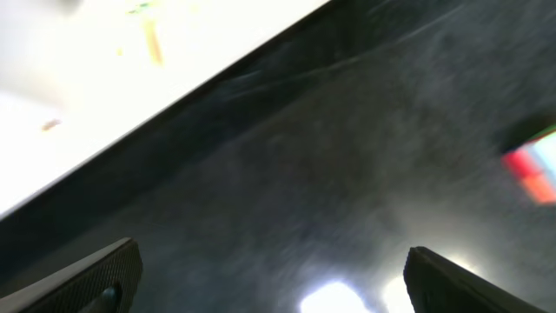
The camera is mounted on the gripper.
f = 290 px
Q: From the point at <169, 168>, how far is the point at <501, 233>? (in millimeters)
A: Approx. 343 mm.
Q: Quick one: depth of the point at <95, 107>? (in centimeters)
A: Approx. 25.7 cm.
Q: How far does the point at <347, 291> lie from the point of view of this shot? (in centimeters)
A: Approx. 27.2 cm.
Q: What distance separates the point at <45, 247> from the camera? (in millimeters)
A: Approx. 356 mm.
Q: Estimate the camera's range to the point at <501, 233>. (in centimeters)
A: Approx. 25.3 cm.
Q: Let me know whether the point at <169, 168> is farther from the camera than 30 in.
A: No.
